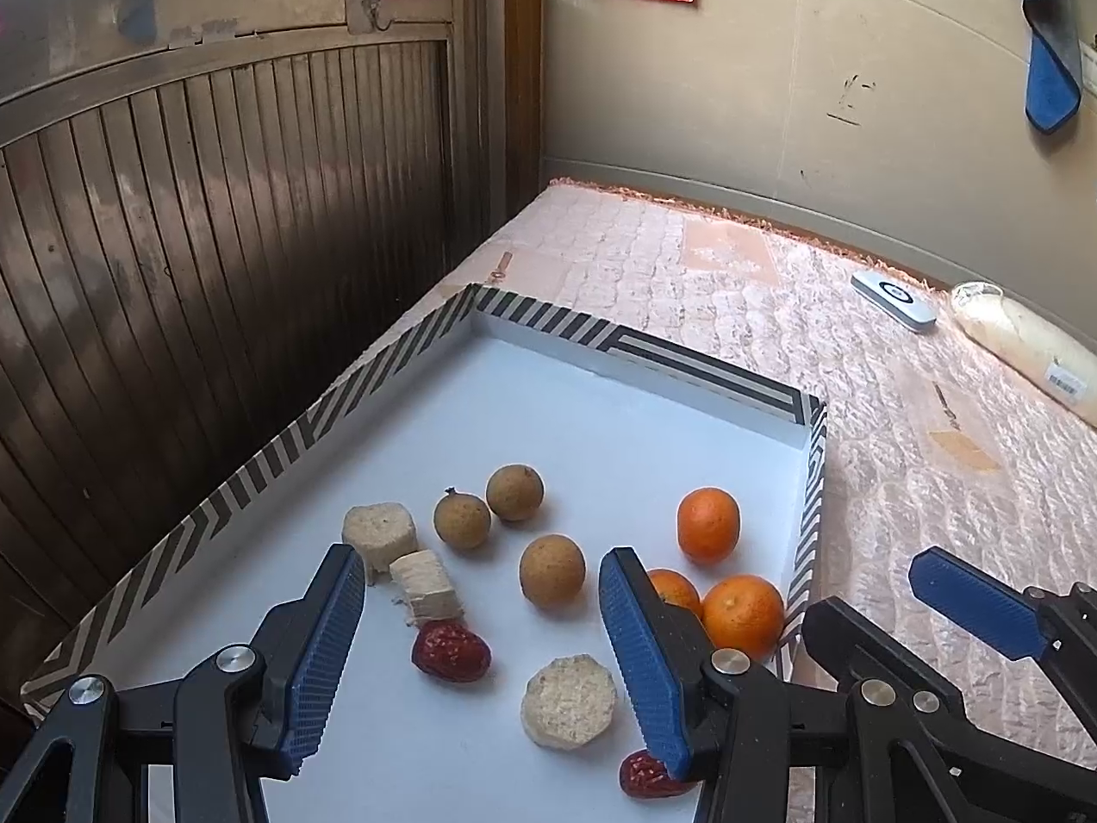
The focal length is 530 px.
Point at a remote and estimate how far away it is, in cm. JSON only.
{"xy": [894, 299], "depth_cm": 38.7}
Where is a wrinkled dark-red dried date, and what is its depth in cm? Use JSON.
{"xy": [450, 651], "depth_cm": 17.1}
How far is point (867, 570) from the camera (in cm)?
20.2
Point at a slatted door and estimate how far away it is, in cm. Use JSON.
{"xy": [142, 233], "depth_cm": 25.8}
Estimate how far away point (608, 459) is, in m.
0.258
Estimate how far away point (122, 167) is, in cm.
22.6
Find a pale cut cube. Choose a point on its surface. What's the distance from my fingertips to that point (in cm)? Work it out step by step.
Where the fingertips would meet: pixel (478, 571), depth ≈ 13.1 cm
Pale cut cube: pixel (431, 599), depth ≈ 18.1 cm
Ahead = object depth − fingertip depth = 18.1 − 13.1 = 5.0 cm
Right of the fingertips ≈ -1.7 cm
Down from the fingertips ≈ 2.4 cm
Straight-line distance = √(ahead² + right² + down²) = √(5.0² + (-1.7)² + 2.4²) = 5.8 cm
